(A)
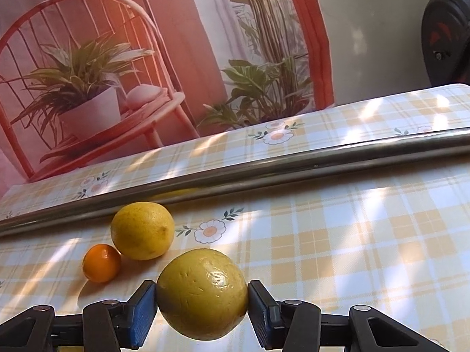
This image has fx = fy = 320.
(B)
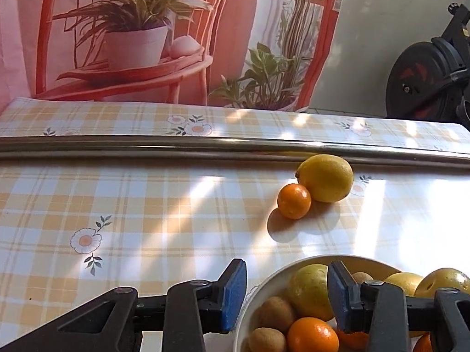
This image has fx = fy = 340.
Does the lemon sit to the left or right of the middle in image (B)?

right

